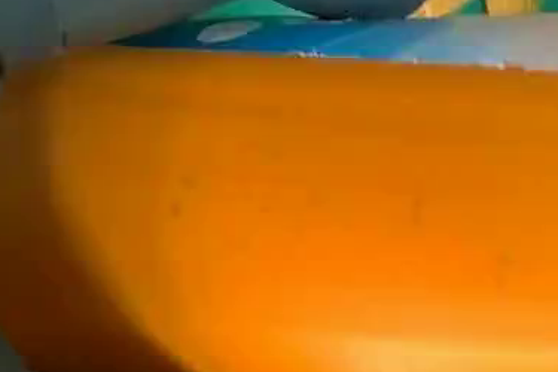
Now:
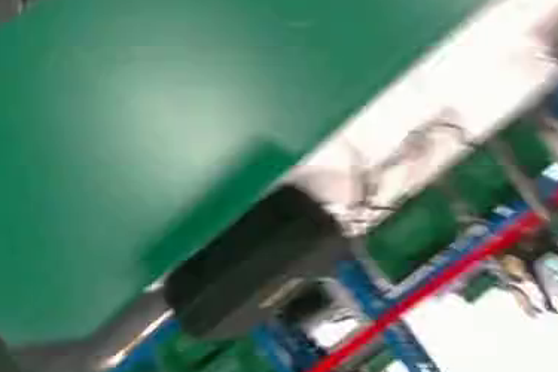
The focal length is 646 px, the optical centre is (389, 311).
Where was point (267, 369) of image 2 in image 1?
out of view
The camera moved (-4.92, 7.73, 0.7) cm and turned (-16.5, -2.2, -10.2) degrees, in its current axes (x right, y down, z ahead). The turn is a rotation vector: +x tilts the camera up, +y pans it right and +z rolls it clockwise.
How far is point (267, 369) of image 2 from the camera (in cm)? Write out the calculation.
Same point in image 1: out of view, so can't triangulate
Depth ≈ 319.1 cm
